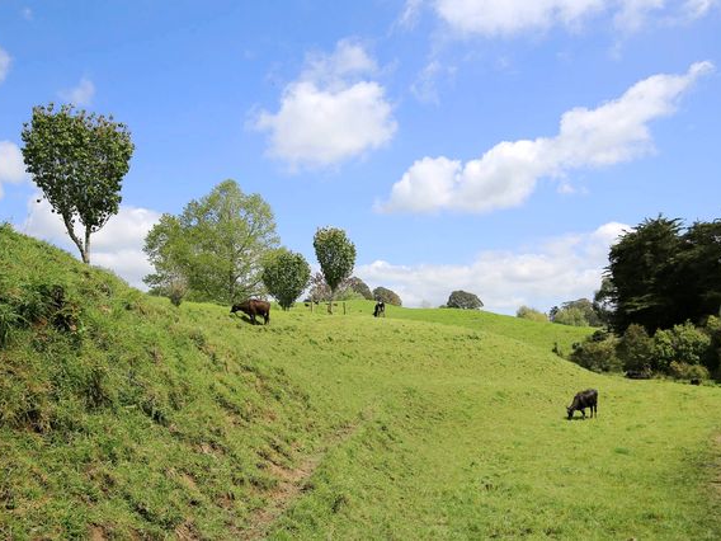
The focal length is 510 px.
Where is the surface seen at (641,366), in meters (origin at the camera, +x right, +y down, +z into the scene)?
(30.55, 10.43, 55.77)

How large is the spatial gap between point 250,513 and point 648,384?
1807 inches

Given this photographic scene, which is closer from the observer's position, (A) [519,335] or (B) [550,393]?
(B) [550,393]

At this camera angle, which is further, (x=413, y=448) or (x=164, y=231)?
(x=164, y=231)

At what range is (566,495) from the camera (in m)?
15.3

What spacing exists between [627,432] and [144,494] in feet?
78.1

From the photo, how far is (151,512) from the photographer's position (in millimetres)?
8632

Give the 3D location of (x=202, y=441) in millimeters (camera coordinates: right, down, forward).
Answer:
(-3706, 4004, 11842)

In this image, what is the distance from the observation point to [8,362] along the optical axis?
30.0 feet

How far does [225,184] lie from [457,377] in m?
44.5

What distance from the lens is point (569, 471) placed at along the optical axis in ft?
59.5

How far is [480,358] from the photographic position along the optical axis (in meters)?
41.8

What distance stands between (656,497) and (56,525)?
1562 cm

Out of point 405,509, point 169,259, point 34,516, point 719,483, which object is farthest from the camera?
point 169,259

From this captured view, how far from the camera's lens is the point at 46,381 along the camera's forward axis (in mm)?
9513

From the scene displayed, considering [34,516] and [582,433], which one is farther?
[582,433]

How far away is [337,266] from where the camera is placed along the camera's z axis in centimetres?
6177

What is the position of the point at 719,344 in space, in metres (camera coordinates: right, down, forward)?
(37.20, 7.72, 53.39)

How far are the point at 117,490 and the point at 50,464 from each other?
46.0 inches

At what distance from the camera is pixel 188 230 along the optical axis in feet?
216

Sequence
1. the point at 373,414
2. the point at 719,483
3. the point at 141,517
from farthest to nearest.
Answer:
the point at 373,414 > the point at 719,483 > the point at 141,517

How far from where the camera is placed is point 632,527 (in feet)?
42.1

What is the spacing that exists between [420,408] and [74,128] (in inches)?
1271
